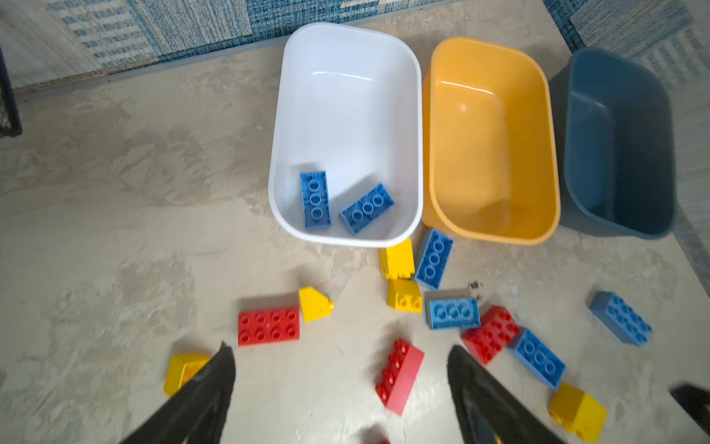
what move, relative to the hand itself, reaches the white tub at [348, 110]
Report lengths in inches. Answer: 0.6 inches right, 2.1 inches up, 12.2 inches forward.
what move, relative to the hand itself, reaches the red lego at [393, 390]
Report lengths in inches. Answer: 2.2 inches right, 7.2 inches down, 3.6 inches forward.
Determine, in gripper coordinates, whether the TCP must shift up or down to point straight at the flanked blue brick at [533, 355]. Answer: Down.
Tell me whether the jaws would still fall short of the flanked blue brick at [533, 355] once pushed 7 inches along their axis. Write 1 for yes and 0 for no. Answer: 0
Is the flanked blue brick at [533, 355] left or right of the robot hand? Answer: Right.
